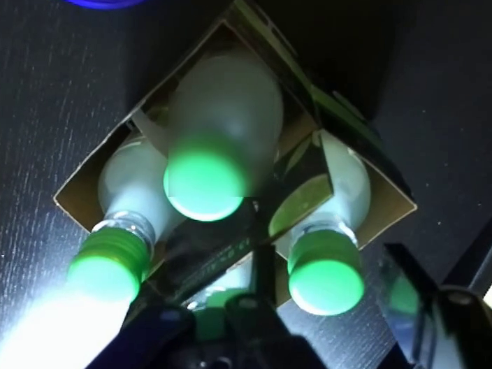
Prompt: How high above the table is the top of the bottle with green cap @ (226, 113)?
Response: Approx. 17 centimeters

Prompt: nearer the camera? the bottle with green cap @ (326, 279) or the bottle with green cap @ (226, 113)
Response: The bottle with green cap @ (326, 279)

